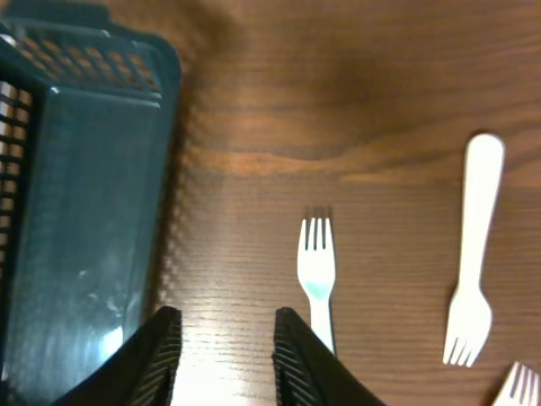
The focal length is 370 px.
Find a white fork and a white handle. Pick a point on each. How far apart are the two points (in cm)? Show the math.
White fork: pixel (520, 388), depth ~ 24.9 cm
White handle: pixel (485, 148), depth ~ 24.4 cm
Gap across the image ~ 16.7 cm
Depth gap = 24.9 - 24.4 = 0.5 cm
Total distance = sqrt(gap across the image**2 + depth gap**2) = sqrt(16.7**2 + 0.5**2) = 16.7 cm
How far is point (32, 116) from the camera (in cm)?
25.6
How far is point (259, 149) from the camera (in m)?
0.26
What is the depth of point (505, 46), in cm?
24.8
